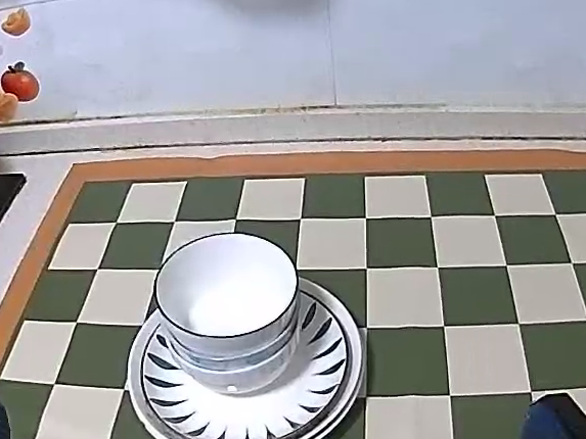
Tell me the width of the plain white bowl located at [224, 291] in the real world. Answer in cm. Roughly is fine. 11 cm
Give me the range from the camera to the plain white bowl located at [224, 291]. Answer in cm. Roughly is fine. 50 cm
